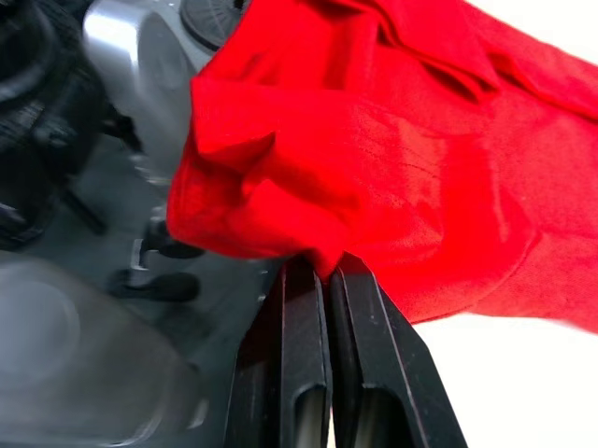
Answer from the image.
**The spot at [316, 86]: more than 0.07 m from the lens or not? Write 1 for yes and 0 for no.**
1

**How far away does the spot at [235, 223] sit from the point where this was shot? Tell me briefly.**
The z-distance from the camera to the spot at [235, 223] is 0.084 m.

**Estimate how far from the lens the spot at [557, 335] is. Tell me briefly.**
The spot at [557, 335] has a depth from the camera of 0.185 m.

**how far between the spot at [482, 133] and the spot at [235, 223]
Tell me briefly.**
Taking depth into account, the spot at [482, 133] and the spot at [235, 223] are 0.153 m apart.

